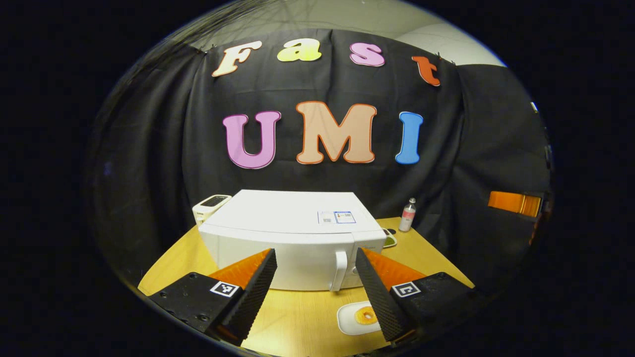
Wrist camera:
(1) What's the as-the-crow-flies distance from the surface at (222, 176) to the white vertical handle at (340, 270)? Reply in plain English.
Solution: The surface at (222, 176) and the white vertical handle at (340, 270) sit about 74.2 centimeters from each other.
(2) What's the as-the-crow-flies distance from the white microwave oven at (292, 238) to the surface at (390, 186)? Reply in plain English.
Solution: The white microwave oven at (292, 238) and the surface at (390, 186) sit about 60.7 centimeters from each other.
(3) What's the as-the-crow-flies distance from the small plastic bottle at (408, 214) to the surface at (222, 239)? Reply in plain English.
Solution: The small plastic bottle at (408, 214) and the surface at (222, 239) sit about 67.3 centimeters from each other.
